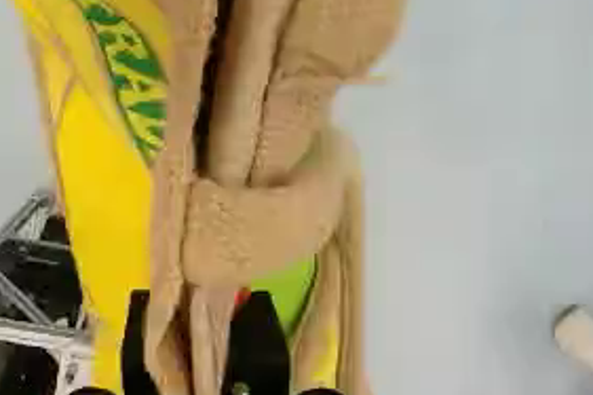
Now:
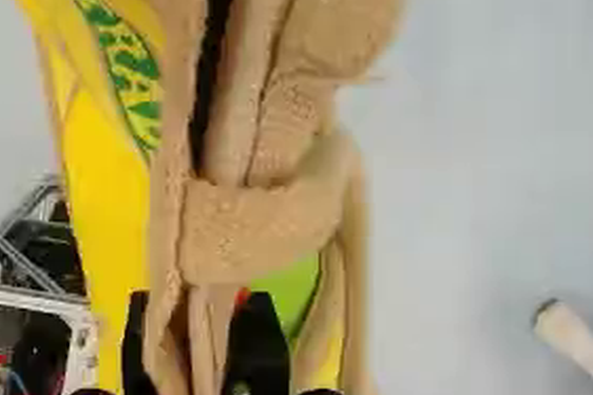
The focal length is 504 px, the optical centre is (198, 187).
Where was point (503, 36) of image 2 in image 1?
[520, 29]
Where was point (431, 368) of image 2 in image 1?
[444, 379]
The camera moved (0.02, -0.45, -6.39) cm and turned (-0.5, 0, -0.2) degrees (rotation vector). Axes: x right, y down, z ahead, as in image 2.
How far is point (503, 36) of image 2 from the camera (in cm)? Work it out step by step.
Same point in image 1: (520, 29)
Lens distortion: small
Without the rotation = (520, 29) rotated by (0.5, 0, 0.2) degrees = (521, 25)
Disparity in x = 521 − 503 = 18 px
Pixels from centre = 521 − 198 = 323 px
Depth = (focal length × move right − pixels from centre × move ahead) ÷ disparity = (504 × 0.02 − 323 × (-6.39)) ÷ 18 = (10.08 − (-2063.97)) ÷ 18 = 2074.05 ÷ 18 = 115.2 cm
